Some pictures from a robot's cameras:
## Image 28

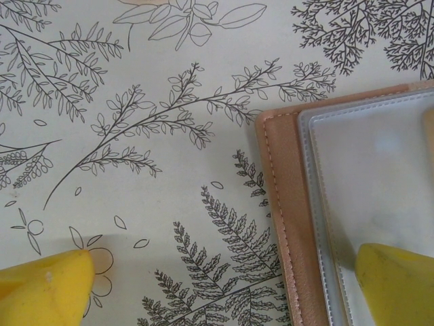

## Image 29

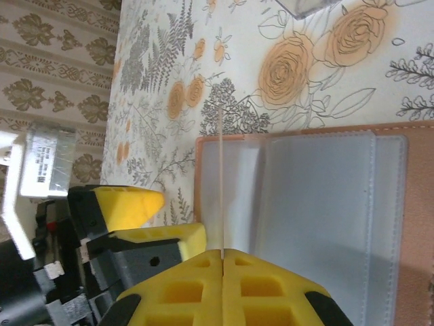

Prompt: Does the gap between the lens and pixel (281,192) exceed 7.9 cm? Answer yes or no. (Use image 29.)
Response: Yes

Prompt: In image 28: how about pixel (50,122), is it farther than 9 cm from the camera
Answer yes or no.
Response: Yes

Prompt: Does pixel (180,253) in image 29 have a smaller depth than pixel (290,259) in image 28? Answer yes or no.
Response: No

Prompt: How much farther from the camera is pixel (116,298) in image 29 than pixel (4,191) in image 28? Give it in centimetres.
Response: 2.8 cm

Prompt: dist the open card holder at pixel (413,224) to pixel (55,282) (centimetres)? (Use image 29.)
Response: 17.0 cm

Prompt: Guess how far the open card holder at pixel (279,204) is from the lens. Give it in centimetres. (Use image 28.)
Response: 10.3 cm

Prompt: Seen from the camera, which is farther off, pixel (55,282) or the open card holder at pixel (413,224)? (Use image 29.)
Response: Pixel (55,282)

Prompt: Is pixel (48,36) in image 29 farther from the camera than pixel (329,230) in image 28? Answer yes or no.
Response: Yes

